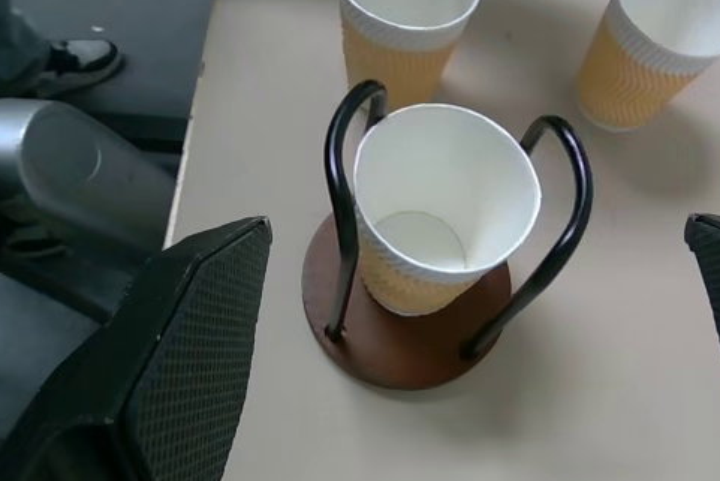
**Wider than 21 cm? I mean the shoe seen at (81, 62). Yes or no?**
no

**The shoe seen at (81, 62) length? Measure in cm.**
14.5 cm.

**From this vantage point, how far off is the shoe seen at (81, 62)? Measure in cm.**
Looks like 116.6 cm.

